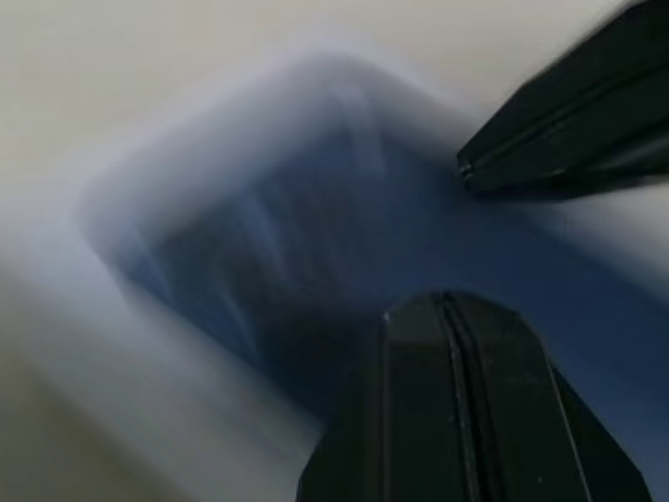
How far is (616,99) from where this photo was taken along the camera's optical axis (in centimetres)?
11.5

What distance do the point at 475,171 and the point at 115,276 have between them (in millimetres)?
68

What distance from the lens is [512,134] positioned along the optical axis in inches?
4.84

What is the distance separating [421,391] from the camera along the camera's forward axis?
6.9cm

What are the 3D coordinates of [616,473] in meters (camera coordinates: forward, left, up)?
(0.063, -0.025, -0.020)

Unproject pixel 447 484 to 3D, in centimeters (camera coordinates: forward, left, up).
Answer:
(6.0, -0.9, -2.0)

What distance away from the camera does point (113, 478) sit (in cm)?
11.8

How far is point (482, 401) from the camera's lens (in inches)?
2.64

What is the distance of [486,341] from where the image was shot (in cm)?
7.5

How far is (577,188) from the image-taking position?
4.82 inches

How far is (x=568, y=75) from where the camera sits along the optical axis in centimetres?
11.7

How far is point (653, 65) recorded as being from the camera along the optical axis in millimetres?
113

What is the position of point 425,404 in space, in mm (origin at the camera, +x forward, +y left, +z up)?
(67, -9, -14)
